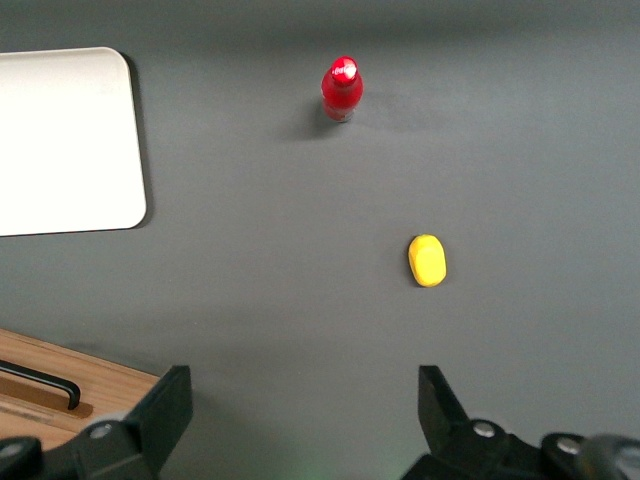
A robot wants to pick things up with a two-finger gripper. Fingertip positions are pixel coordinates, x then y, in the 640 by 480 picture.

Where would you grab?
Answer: [[318, 106], [372, 60]]

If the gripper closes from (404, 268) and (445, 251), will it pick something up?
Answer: Yes

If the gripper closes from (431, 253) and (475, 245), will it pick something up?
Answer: No

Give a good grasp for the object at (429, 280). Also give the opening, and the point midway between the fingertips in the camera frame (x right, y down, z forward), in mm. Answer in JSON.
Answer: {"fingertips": [[402, 262], [446, 256]], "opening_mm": 70, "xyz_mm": [157, 30, 605]}

